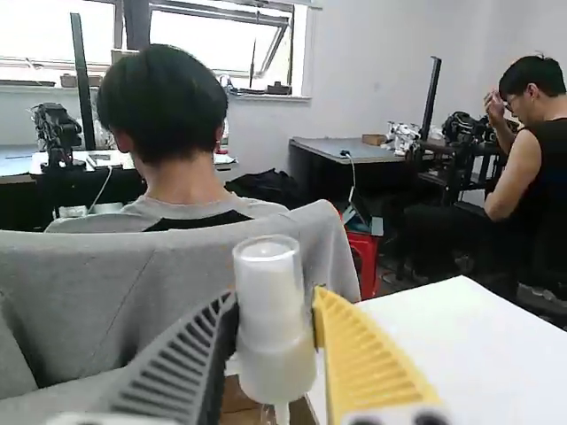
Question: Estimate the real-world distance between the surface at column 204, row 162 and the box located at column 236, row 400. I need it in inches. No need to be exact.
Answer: approximately 13 inches

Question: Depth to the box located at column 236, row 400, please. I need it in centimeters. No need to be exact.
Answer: approximately 45 centimeters

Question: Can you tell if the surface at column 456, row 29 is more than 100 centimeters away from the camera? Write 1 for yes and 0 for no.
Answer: 1

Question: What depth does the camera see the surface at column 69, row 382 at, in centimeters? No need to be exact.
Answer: approximately 49 centimeters

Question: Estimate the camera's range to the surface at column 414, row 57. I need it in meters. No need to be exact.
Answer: approximately 2.72 meters

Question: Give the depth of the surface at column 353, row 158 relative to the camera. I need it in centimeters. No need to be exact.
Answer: approximately 211 centimeters

